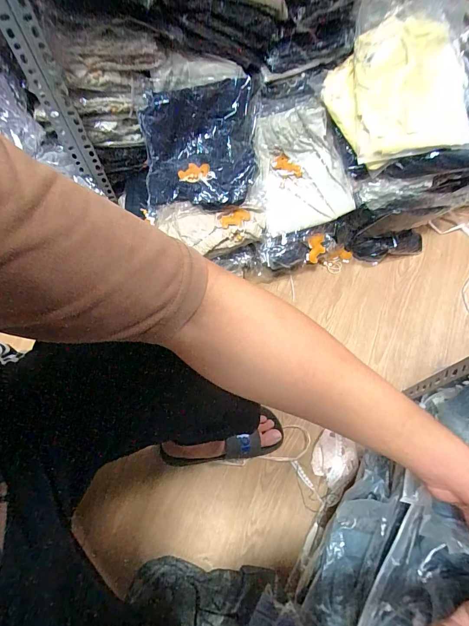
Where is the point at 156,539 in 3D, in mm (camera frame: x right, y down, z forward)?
(-153, 445, 680)

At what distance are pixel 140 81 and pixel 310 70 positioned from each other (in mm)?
459

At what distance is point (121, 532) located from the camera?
0.678 meters

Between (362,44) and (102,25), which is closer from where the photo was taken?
(102,25)

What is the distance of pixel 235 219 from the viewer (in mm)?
776

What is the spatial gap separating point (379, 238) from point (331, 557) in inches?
28.93

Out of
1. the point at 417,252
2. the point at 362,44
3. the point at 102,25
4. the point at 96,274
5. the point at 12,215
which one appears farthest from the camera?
the point at 417,252

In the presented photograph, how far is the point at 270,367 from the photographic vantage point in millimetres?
250

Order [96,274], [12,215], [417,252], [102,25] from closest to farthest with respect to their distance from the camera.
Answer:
[12,215] → [96,274] → [102,25] → [417,252]

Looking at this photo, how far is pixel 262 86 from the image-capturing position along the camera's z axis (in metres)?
0.840

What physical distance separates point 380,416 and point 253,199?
63.3 cm

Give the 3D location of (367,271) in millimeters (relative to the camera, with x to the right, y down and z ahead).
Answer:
(370, -115, 960)

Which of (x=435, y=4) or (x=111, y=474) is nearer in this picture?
(x=111, y=474)

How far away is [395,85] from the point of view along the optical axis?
0.769m

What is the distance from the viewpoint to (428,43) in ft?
2.613

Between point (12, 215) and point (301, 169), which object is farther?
point (301, 169)

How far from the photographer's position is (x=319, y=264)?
0.956 m

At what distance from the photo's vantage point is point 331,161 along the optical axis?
823mm

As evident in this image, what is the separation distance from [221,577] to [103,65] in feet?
3.318

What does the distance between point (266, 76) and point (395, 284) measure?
0.619 meters

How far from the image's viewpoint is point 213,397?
50.0 cm

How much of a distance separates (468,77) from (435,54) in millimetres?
127

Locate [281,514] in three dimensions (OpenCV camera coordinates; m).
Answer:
(0.095, 0.408, 0.703)
